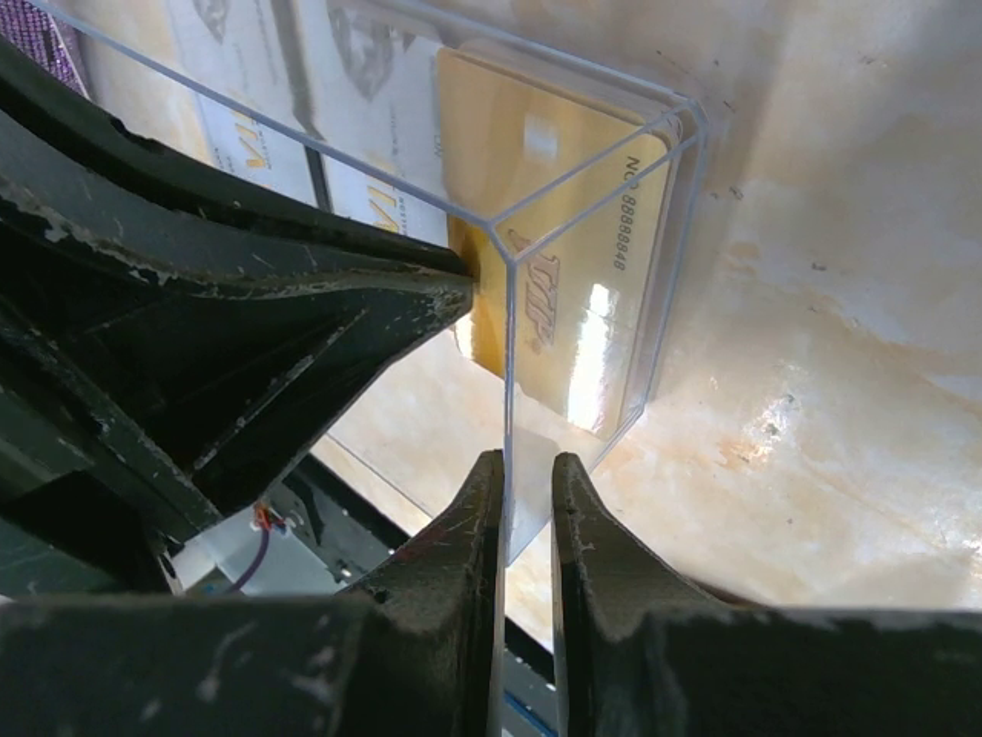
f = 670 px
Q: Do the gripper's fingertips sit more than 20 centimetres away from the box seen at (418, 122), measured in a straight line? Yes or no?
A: No.
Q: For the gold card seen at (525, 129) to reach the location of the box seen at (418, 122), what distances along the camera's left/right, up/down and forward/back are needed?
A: Left: 2.8 centimetres / up: 1.1 centimetres / forward: 2.6 centimetres.
